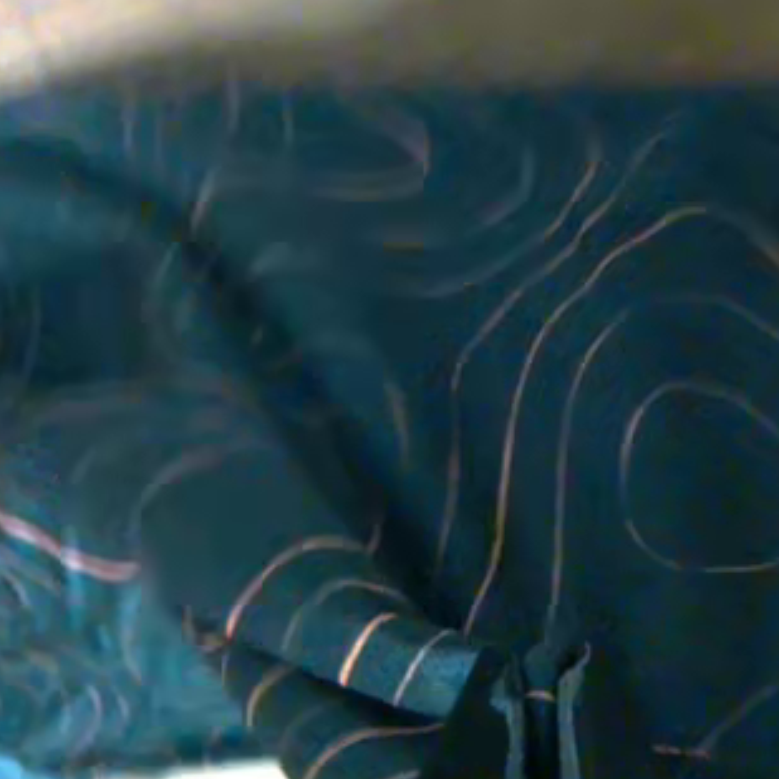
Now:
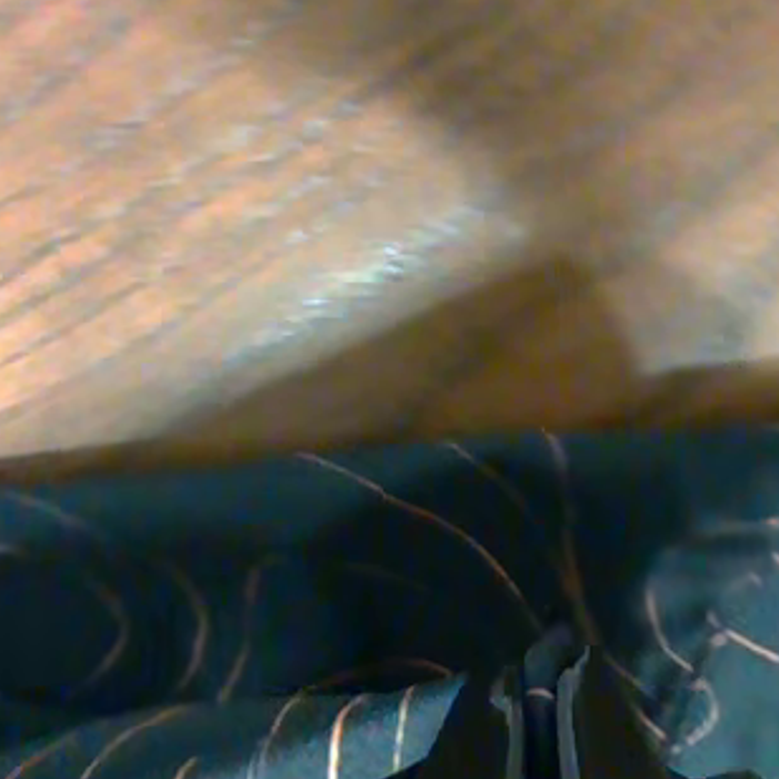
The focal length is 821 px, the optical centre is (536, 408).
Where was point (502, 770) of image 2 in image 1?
on the gripper
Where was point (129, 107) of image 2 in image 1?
out of view
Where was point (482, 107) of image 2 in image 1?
out of view
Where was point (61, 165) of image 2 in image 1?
out of view
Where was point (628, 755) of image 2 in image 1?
on the gripper
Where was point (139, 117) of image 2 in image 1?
out of view
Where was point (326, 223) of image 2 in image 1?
out of view
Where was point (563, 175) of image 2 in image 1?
out of view
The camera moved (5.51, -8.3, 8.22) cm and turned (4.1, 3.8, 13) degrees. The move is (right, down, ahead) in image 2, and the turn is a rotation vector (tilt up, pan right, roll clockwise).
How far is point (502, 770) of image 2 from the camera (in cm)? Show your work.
In image 1: it moves with the camera, so can't triangulate
Depth ≈ 7.0 cm
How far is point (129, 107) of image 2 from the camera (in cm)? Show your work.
In image 1: out of view, so can't triangulate
Depth ≈ 12.2 cm
